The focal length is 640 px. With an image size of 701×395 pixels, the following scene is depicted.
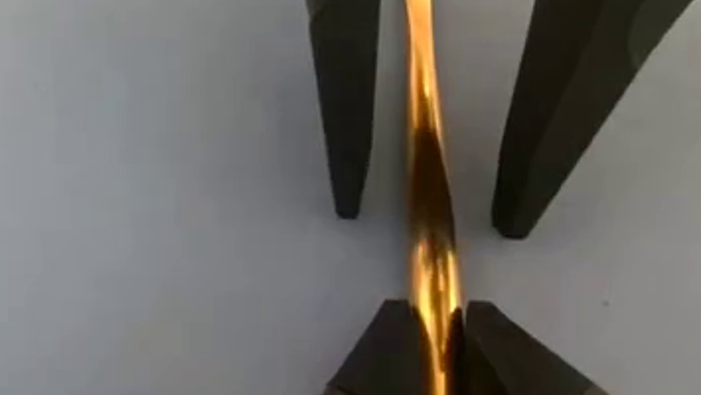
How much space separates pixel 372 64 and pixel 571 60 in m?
0.035

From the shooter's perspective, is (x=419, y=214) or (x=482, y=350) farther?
(x=419, y=214)

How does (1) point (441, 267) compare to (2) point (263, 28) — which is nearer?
(1) point (441, 267)

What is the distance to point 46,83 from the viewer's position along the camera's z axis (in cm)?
13.3

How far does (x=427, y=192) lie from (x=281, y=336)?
0.041 m

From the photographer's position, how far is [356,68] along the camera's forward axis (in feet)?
0.380

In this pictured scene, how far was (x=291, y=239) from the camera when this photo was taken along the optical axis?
0.122 metres

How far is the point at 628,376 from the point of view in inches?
4.54

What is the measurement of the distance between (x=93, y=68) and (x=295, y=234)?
0.056 meters

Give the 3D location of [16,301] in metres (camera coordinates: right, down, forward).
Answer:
(-0.057, 0.018, 0.110)

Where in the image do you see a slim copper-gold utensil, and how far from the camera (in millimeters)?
(427,157), 131 millimeters

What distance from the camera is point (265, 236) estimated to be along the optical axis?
0.399 ft

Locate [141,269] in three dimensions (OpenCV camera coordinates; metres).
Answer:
(-0.037, 0.013, 0.115)

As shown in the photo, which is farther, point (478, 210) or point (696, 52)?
point (696, 52)

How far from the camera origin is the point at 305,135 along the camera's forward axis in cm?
13.4

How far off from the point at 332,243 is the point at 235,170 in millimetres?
25

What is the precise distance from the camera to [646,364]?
117mm

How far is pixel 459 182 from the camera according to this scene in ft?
0.436
